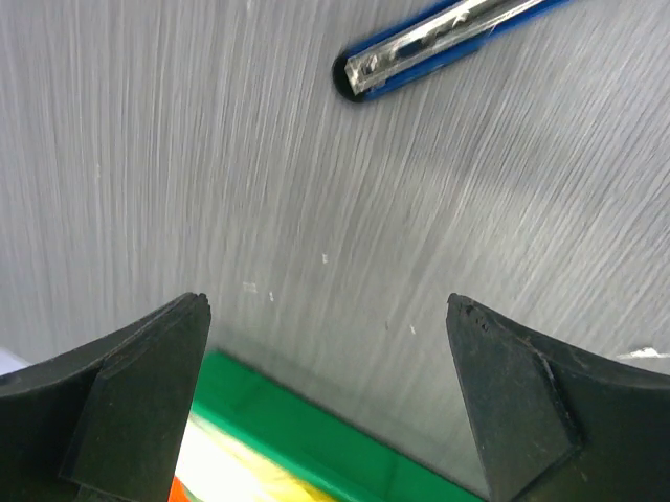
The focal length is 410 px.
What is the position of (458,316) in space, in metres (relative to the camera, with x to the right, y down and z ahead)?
(0.041, 0.021, 0.137)

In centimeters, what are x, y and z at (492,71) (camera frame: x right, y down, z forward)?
(7.4, -8.6, 19.2)

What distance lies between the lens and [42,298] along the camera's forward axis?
0.397 m

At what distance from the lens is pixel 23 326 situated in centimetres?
43.1

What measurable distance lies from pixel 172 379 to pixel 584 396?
0.327 ft

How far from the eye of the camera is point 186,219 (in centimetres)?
29.4

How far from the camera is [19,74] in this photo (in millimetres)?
294

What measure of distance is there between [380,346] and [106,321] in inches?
10.27

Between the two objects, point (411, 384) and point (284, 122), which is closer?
point (284, 122)

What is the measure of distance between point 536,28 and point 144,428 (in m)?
0.212

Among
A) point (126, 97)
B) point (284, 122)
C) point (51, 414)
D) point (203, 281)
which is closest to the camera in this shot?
point (51, 414)

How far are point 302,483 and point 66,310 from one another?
285 mm

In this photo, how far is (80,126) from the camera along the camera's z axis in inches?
11.56

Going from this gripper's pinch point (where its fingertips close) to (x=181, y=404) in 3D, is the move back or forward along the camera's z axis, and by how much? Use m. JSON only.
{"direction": "back", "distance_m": 0.028}

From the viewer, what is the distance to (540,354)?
0.289 ft

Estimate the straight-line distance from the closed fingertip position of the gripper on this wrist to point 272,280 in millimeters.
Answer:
145

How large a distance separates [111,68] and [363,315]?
23.1 cm

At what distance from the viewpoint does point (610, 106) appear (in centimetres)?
18.2

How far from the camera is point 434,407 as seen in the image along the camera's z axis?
0.284 metres

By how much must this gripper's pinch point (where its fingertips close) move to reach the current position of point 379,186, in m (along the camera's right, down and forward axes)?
(0.028, -0.056, 0.085)

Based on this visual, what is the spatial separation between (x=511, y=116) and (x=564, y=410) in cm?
16.0

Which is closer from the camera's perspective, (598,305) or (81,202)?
(598,305)

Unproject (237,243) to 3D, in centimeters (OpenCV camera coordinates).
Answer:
(-6.9, -0.7, 28.6)

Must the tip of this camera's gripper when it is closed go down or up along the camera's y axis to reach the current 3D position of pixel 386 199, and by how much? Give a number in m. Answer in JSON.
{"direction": "up", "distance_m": 0.049}

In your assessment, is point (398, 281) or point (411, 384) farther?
point (411, 384)

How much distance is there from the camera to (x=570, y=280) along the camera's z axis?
0.218m

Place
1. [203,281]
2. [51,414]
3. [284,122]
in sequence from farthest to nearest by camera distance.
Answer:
[203,281]
[284,122]
[51,414]
